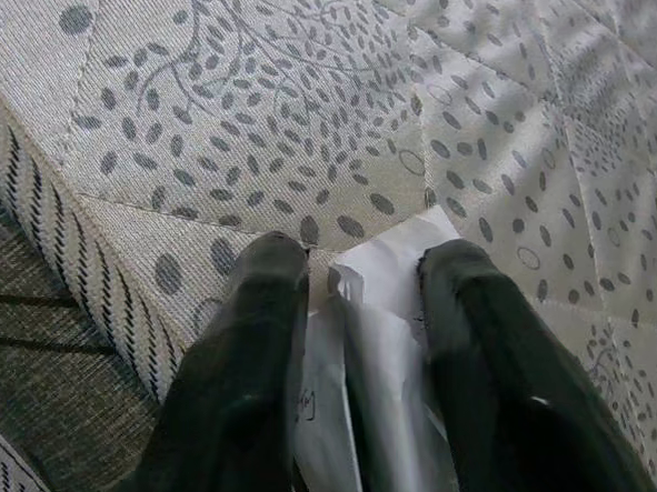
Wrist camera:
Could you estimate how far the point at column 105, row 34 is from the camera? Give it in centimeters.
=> Roughly 10.1 cm
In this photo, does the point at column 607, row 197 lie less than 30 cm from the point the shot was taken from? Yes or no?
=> Yes
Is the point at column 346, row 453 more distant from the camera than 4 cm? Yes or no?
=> Yes
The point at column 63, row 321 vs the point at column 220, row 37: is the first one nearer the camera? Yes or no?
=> Yes
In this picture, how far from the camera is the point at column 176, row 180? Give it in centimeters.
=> Roughly 9.8 cm
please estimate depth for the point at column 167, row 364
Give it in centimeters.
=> Roughly 8.6 cm
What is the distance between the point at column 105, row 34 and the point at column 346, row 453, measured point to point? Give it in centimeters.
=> Roughly 10.3 cm
